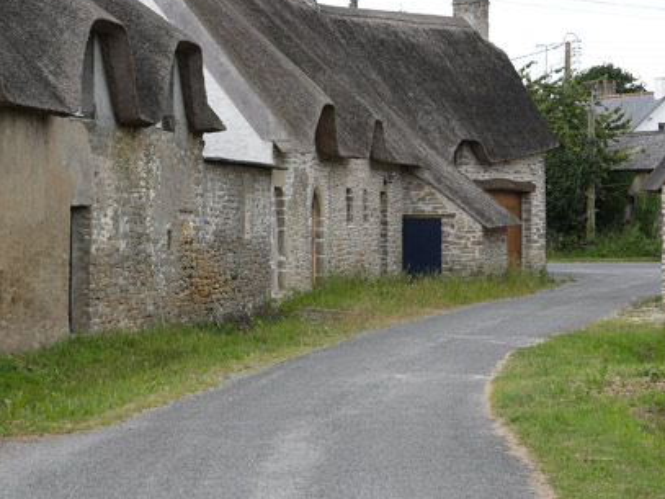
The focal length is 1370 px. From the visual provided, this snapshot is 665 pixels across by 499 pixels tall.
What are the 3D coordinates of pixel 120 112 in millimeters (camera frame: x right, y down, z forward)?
(-2892, -1867, 18493)

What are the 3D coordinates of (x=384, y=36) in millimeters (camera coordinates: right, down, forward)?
(1409, -5714, 36773)

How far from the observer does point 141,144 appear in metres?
19.4

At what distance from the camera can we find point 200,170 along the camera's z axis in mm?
21557

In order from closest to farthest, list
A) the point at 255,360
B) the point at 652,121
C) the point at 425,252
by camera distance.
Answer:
the point at 255,360
the point at 425,252
the point at 652,121

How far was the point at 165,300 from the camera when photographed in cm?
2049

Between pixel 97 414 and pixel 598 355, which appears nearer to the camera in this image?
pixel 97 414

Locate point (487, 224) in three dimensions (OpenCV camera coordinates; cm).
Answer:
(355, -57, 3160)

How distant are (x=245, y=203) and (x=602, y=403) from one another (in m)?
11.8

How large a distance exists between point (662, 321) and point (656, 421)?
1016 cm

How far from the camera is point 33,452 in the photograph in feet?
34.2

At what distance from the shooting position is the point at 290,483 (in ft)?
29.7

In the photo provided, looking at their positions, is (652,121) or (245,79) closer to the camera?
(245,79)

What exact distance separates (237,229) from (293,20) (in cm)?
1040

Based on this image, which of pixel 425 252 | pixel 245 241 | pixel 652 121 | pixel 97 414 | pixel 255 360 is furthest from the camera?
pixel 652 121

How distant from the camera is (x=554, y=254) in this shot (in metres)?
47.1

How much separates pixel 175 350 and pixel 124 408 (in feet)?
16.4

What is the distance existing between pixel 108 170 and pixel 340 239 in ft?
34.5

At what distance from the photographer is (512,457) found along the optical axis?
10174 millimetres

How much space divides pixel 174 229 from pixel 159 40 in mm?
3075

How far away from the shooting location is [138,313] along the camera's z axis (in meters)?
19.5

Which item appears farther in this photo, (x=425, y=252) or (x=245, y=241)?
(x=425, y=252)

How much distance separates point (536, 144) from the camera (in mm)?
37882
